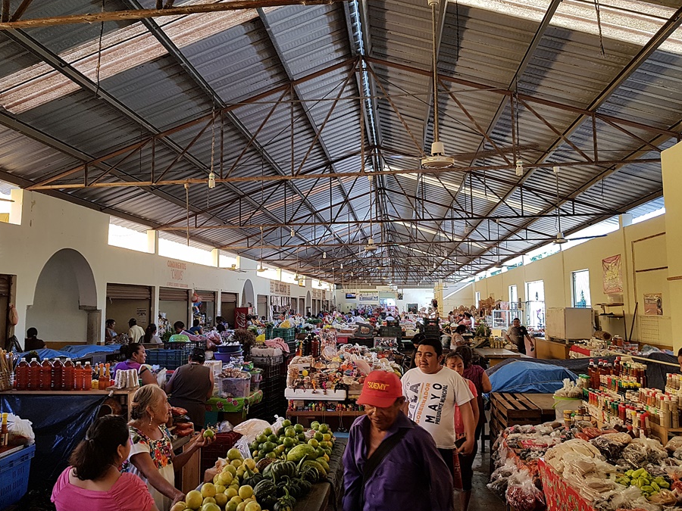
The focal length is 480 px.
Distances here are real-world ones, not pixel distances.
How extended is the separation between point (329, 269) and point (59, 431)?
2824cm

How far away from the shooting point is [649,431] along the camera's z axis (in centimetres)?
353

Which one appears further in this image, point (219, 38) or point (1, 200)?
point (1, 200)

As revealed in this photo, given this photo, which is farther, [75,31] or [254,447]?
[75,31]

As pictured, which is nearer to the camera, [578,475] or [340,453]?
[578,475]

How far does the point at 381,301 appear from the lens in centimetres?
4558

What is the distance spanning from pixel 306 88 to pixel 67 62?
4529 millimetres

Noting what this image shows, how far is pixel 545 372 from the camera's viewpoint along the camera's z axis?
7205 mm

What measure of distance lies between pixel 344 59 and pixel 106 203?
6.93 meters

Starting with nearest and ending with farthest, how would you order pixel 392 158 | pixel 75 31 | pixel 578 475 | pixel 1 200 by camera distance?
pixel 578 475
pixel 75 31
pixel 1 200
pixel 392 158

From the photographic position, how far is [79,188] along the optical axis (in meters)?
10.8

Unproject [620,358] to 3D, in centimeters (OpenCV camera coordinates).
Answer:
(275, 102, 475)

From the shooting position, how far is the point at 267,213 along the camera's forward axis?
56.0 ft

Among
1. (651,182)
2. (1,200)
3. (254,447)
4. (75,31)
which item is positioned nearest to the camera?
(254,447)

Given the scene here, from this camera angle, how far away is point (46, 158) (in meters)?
8.89

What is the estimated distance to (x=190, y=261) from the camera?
1749 cm

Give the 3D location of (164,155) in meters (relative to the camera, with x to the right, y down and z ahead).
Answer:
(-3.83, -2.18, 10.40)

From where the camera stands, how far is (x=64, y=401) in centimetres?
462

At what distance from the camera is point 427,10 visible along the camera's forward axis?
689 centimetres

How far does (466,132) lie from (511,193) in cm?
434

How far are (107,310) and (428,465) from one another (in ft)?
45.5

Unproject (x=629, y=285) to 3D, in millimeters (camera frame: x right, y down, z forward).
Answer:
(6835, 702, 11441)

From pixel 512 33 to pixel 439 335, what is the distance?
30.3ft
